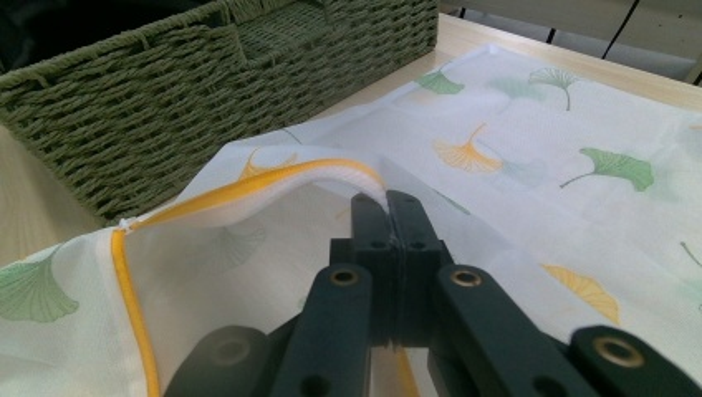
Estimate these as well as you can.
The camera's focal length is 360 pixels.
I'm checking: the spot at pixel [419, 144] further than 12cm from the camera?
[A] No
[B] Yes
[B] Yes
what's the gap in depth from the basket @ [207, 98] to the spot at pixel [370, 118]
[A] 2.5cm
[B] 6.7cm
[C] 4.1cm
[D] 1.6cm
[B] 6.7cm
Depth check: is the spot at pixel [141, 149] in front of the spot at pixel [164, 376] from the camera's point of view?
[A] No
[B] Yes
[A] No
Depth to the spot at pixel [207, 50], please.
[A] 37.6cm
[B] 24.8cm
[B] 24.8cm
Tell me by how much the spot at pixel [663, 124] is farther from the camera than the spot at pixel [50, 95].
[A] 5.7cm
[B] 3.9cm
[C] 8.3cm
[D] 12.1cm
[C] 8.3cm
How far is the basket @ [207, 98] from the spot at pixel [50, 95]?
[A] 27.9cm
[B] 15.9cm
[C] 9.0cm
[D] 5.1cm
[C] 9.0cm
